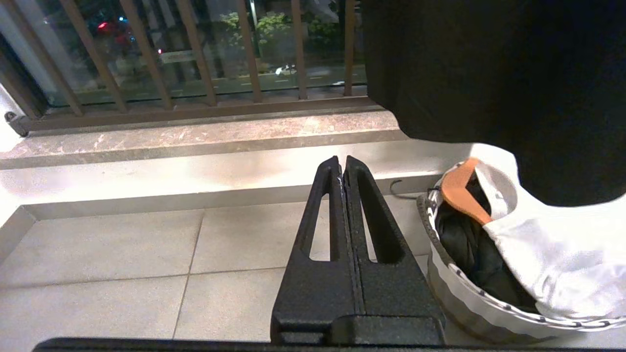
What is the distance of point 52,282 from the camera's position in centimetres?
88.0

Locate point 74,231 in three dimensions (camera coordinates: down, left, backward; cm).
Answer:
(17.2, 76.6, -99.9)

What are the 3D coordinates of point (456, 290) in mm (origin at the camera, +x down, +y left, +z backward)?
(192, -233, -541)

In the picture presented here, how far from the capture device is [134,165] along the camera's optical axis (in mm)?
923

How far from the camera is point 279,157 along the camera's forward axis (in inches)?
36.91

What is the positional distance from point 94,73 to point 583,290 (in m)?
1.128

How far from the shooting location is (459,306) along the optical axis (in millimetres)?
562

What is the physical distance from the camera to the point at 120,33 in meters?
0.772

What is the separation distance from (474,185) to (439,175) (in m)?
0.354

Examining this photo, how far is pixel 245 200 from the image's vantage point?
3.367ft

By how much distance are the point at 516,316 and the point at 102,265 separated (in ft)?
3.324

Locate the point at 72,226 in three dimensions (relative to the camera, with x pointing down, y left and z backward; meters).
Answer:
(0.159, 0.784, -1.015)

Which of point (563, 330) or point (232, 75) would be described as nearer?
point (563, 330)

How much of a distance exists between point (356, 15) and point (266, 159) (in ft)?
1.460

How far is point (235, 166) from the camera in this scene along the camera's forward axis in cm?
94.8

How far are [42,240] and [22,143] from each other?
1.000 ft

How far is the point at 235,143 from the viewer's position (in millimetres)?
867

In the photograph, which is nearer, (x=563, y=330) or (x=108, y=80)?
(x=563, y=330)

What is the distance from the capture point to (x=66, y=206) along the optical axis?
39.46 inches

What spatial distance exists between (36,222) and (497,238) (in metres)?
1.310

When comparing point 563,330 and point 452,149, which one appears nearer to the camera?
point 563,330
